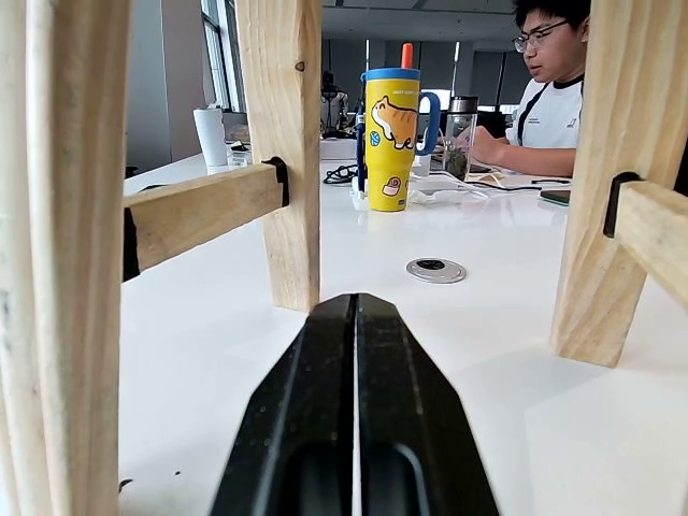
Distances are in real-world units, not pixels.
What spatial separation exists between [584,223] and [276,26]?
19.5cm

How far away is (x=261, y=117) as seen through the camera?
20.1 cm

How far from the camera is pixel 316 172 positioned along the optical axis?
0.217 m

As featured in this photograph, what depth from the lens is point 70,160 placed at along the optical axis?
7.5cm

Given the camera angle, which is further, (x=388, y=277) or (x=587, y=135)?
(x=388, y=277)

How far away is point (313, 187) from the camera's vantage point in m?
0.219

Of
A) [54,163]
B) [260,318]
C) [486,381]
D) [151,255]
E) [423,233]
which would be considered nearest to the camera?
[54,163]

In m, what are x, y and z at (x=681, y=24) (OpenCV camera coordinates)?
(0.137, -0.107, 0.128)

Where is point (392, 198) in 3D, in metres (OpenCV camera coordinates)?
(0.069, -0.135, 0.528)

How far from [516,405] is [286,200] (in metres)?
0.181

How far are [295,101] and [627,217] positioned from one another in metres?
0.184

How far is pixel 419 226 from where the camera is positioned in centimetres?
45.2

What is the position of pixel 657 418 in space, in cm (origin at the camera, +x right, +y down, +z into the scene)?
(15.4, 6.9, 16.2)

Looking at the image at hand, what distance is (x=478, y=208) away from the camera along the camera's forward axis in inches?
21.03

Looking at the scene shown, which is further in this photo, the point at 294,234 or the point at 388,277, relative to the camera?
the point at 388,277

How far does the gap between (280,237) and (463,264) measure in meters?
0.190

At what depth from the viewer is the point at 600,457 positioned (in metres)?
0.144

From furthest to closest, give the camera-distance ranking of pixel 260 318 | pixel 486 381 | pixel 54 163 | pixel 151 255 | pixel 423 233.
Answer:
pixel 423 233, pixel 260 318, pixel 486 381, pixel 151 255, pixel 54 163

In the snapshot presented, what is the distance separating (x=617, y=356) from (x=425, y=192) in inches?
19.50

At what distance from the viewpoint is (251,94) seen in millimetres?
197

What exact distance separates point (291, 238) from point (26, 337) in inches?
6.53

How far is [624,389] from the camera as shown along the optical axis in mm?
179

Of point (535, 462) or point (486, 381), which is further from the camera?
point (486, 381)
